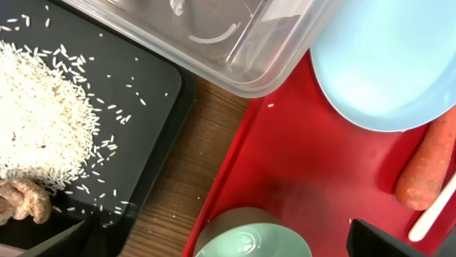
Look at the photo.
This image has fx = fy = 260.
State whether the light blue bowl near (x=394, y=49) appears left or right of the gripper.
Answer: right
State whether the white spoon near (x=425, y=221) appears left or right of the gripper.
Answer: right
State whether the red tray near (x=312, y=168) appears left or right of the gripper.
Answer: right
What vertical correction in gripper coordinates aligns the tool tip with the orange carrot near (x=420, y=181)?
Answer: down 3.0 inches
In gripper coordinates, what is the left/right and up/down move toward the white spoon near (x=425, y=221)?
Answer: right 9.4 inches, down 5.7 inches
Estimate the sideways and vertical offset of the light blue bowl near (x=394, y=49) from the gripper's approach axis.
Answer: right 6.1 inches, up 1.8 inches
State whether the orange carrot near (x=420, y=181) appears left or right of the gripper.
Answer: right
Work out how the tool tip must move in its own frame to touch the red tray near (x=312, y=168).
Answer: right 3.5 inches, down 2.7 inches, forward 6.0 inches
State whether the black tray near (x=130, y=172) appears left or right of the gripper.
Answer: left
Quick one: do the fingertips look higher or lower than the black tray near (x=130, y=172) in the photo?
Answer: lower
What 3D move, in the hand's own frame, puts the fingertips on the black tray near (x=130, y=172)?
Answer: left 3.4 inches, down 2.1 inches, forward 4.9 inches
